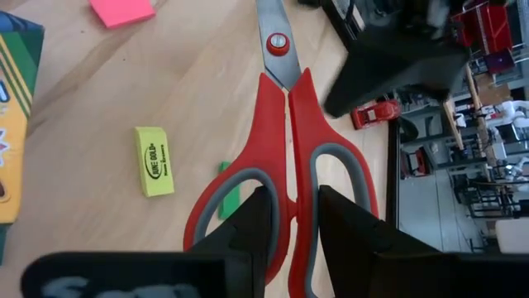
**Of the two sideways gaps around the yellow eraser, is the gap to the left border the larger one? Answer in JSON.**
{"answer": "no"}

**Imagine showing someone this image flipped left-to-right; which object would they see farther left, the red-handled scissors or the yellow eraser? Answer in JSON.**
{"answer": "the red-handled scissors"}

**Would a student be correct in claiming the camera is closer to the red-handled scissors than to the yellow eraser? Answer in JSON.**
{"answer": "yes"}

